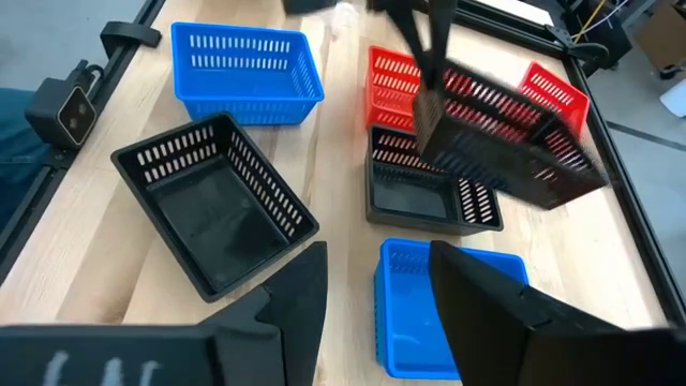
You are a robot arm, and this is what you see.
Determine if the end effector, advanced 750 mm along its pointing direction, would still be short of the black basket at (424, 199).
No
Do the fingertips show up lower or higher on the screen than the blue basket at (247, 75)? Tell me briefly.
In the image, the fingertips appear lower than the blue basket at (247, 75).
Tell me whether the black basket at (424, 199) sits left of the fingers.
No
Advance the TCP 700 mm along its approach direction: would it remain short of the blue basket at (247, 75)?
No
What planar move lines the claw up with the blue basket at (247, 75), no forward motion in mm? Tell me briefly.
Roughly 139 mm left and 43 mm up.
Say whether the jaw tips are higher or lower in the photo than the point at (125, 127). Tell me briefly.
The jaw tips are lower in the photo.
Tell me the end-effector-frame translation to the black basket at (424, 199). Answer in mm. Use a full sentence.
Move the gripper 84 mm right, 100 mm down and 304 mm forward.
